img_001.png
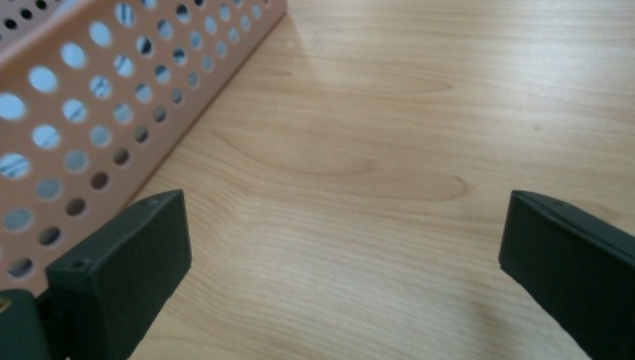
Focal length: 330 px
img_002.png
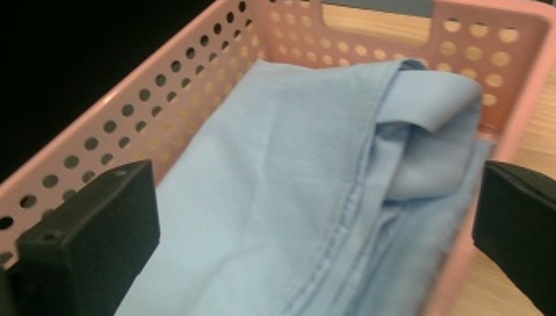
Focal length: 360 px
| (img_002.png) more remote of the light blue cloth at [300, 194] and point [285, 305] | the light blue cloth at [300, 194] |
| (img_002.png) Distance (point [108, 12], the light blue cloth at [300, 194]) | 75.0 cm |
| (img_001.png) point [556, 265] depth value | 7.0 cm |
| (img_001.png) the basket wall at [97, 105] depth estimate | 14.1 cm |
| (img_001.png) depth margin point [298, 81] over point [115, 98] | 5.4 cm |
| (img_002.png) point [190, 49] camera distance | 25.4 cm |
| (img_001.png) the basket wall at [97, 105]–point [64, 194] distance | 4.0 cm |
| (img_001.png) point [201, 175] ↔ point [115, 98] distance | 5.2 cm |
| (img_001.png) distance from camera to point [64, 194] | 13.8 cm |
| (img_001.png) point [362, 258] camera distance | 12.8 cm |
